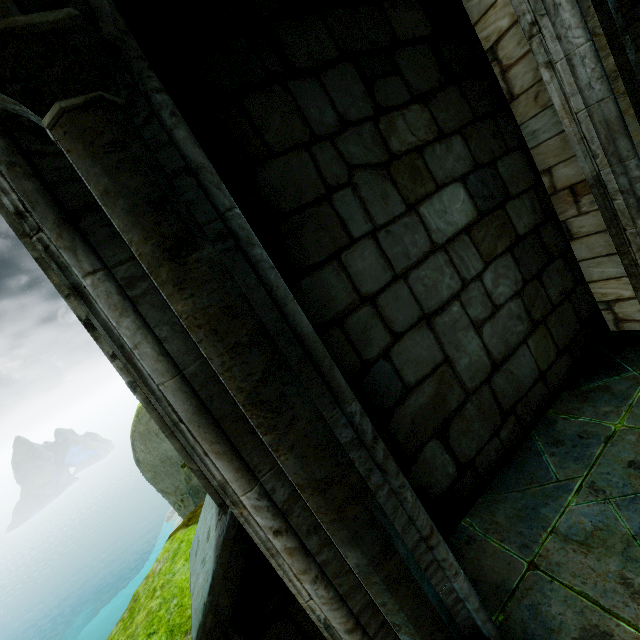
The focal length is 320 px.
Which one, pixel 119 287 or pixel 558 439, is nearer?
pixel 119 287

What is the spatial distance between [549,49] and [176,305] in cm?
334

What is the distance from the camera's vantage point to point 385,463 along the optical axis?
54.9 inches

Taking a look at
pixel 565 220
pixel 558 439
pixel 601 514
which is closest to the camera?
pixel 601 514

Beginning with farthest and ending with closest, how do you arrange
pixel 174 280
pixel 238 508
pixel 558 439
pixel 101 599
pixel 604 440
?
1. pixel 101 599
2. pixel 558 439
3. pixel 604 440
4. pixel 238 508
5. pixel 174 280

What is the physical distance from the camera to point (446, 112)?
2572 mm

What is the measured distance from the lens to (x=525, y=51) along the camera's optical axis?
2600 millimetres

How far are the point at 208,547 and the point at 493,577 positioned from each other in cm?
169

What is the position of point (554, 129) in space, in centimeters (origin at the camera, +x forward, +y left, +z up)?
(273, -200, 163)

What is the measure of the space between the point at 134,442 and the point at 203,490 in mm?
1788

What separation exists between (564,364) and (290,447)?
9.66 ft

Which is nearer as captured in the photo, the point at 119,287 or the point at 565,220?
the point at 119,287

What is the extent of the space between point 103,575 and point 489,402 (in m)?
113

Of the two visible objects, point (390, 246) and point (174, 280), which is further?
point (390, 246)

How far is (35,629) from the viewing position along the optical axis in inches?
2881

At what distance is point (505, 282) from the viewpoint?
2701mm

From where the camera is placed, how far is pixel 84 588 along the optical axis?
7794cm

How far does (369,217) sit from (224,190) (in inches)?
49.0

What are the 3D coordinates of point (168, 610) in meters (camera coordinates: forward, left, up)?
(2.52, 1.19, -2.29)

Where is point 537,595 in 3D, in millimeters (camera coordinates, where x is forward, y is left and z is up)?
(1726, -1173, -1486)

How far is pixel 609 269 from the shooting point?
2.98m

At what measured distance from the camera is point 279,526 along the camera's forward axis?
1.20m

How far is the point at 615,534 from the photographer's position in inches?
69.9
